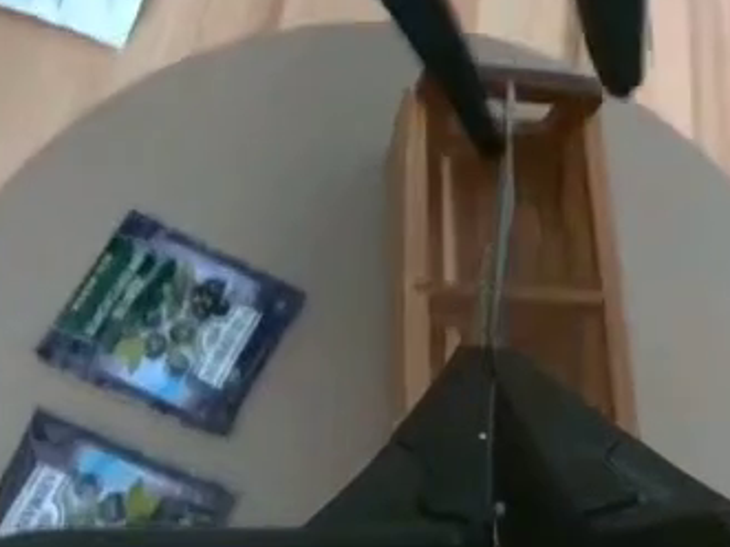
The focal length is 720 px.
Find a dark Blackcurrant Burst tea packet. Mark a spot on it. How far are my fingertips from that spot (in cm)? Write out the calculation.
Where the fingertips would meet: pixel (492, 377), depth ≈ 10.9 cm
Dark Blackcurrant Burst tea packet: pixel (173, 320), depth ≈ 26.4 cm
Forward = object depth - fingertip depth = 26.4 - 10.9 = 15.5 cm
Right of the fingertips ≈ -10.3 cm
Down from the fingertips ≈ 0.6 cm
Straight-line distance = √(forward² + right² + down²) = √(15.5² + (-10.3)² + 0.6²) = 18.6 cm
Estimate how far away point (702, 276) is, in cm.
31.7
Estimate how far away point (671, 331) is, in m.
0.305
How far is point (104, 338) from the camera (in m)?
0.259
